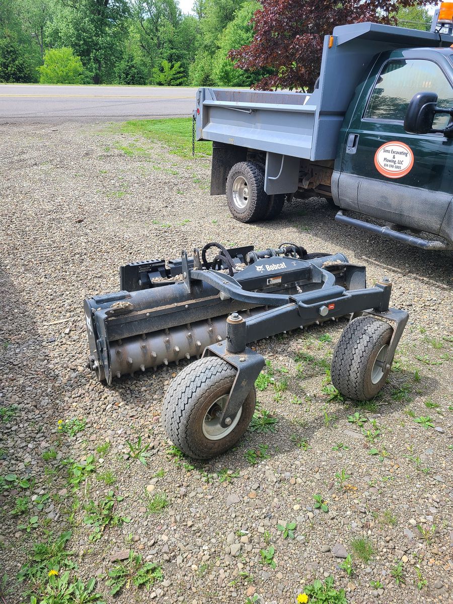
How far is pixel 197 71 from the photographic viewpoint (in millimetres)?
39906

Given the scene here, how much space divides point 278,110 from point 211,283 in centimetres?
347

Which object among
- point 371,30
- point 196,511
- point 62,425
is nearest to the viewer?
point 196,511

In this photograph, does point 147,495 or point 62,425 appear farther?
point 62,425

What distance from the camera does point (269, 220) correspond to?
282 inches

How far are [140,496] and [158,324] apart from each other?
4.11 ft

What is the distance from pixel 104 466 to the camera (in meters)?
2.77

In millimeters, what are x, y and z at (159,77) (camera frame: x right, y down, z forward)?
(-5591, -18797, 40406)

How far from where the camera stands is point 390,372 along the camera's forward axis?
11.9 feet

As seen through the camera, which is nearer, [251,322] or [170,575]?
[170,575]

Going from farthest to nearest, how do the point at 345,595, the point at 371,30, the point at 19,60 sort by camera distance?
1. the point at 19,60
2. the point at 371,30
3. the point at 345,595

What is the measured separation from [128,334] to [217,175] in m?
4.62

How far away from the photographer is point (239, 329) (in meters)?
2.54

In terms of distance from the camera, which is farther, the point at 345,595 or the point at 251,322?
the point at 251,322

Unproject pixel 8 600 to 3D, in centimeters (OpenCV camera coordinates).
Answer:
(-93, 127, 206)

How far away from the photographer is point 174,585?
83.3 inches

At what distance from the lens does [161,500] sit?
99.7 inches

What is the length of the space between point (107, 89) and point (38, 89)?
3.59 m

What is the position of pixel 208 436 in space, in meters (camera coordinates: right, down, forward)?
(-0.10, 0.74, 2.67)

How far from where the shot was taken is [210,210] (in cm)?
761

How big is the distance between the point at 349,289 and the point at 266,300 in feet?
5.45

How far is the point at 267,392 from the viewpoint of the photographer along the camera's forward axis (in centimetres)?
342

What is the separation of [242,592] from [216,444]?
77 centimetres
